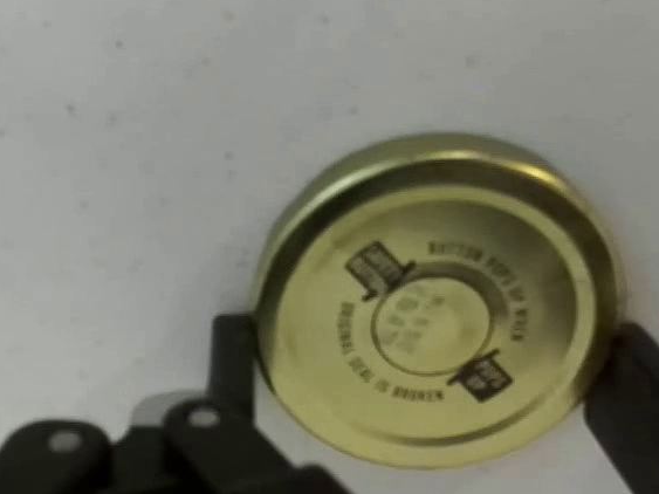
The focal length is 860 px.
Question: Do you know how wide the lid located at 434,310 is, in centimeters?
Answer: 6.4cm

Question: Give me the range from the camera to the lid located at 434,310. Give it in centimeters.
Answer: 15.3cm

